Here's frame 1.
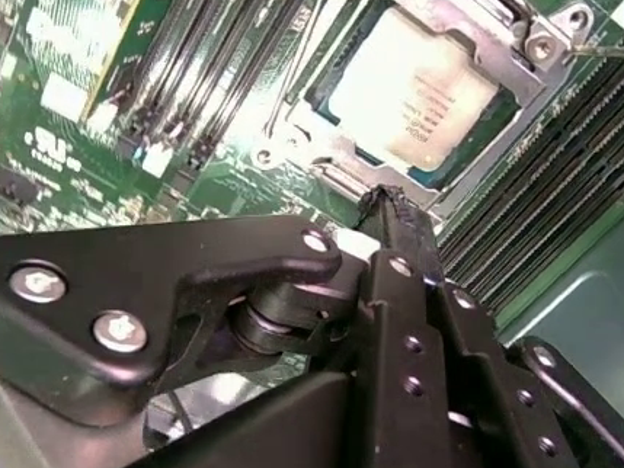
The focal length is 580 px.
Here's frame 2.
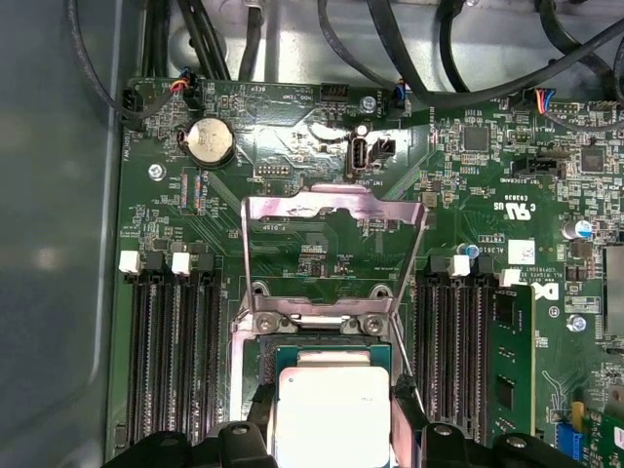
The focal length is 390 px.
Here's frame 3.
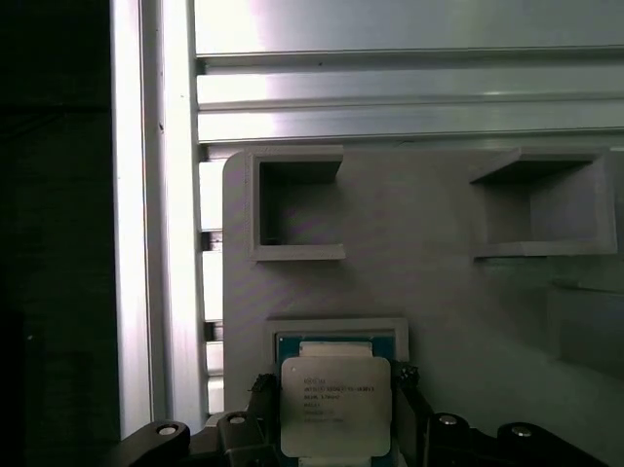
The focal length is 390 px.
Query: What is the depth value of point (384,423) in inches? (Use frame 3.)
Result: 5.7 in
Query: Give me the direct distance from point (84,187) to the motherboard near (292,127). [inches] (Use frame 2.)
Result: 3.5 in
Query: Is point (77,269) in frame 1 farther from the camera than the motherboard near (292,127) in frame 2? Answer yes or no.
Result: no
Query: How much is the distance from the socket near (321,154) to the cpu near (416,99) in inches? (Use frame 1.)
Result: 1.5 in
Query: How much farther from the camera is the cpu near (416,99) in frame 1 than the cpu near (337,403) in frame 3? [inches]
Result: 1.6 in
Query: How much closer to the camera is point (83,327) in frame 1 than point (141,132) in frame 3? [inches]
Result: 3.9 in
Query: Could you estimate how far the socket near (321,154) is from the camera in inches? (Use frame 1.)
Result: 7.8 in
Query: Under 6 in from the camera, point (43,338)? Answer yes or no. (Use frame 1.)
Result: yes
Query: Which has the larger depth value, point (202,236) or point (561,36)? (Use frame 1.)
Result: point (561,36)
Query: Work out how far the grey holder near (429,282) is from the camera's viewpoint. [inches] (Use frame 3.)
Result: 6.6 in
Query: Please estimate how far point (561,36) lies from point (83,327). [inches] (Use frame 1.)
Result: 6.4 in
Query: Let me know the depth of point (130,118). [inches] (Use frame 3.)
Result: 6.8 in
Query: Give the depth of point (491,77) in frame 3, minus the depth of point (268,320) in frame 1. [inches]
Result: 2.5 in
